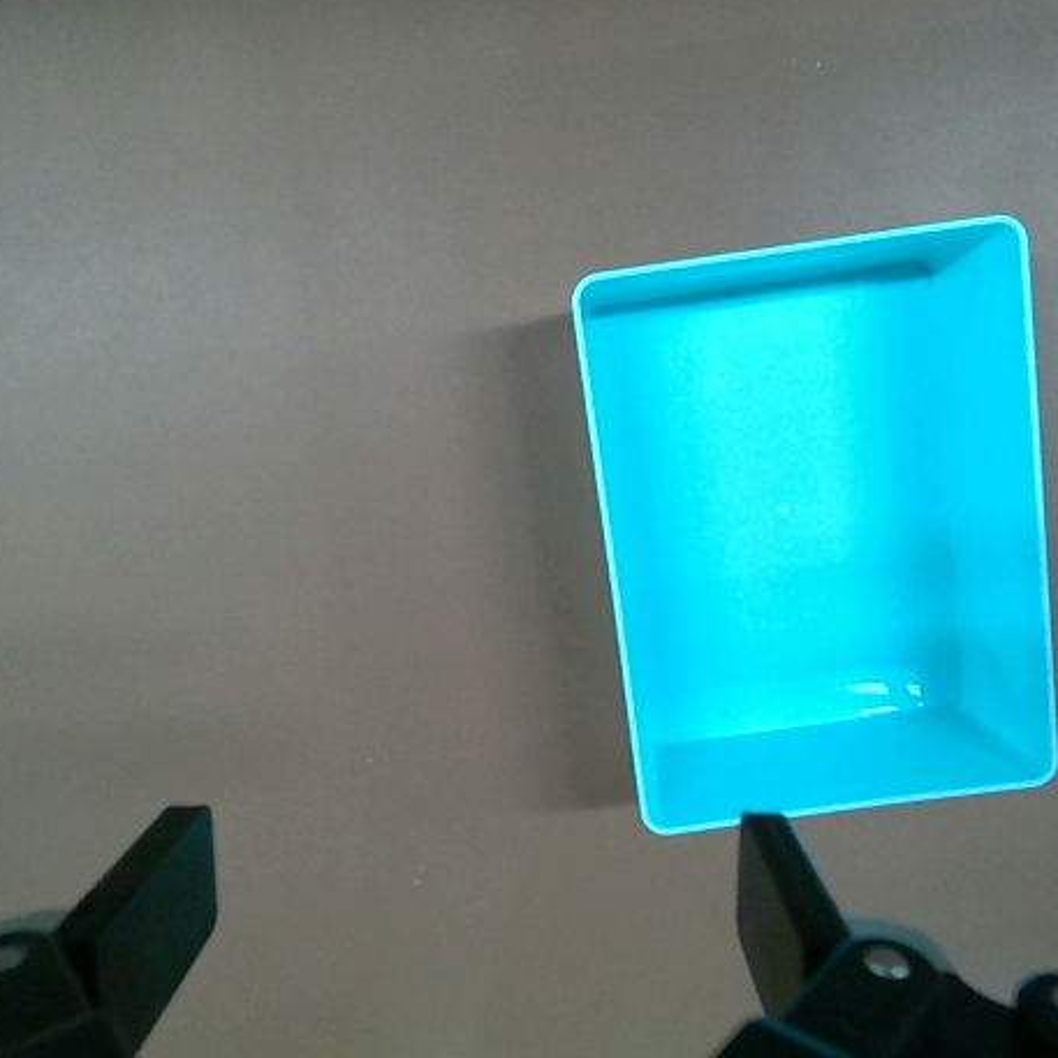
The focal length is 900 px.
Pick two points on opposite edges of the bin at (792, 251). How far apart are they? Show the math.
True size ≈ 25.8 cm
Edges: (608, 555), (1042, 498)
Size in the image = √((1042 - 608)² + (555 - 498)²) = 438 px
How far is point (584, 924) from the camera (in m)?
0.637
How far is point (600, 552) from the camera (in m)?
0.599
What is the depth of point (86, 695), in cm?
61.7
